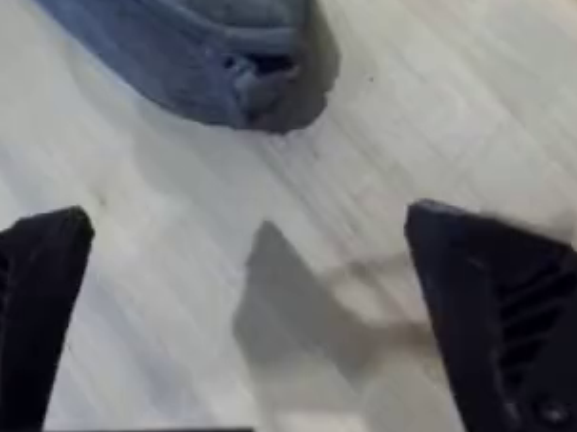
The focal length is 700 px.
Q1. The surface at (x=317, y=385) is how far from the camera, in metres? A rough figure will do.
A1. 0.31 m

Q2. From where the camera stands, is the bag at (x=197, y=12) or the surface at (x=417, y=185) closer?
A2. the bag at (x=197, y=12)

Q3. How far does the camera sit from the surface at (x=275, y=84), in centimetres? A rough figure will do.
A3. 27 cm

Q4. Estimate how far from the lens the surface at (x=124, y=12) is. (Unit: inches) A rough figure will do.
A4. 10 in

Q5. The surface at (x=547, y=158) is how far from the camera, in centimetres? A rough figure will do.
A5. 27 cm

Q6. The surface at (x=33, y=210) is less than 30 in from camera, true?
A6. yes

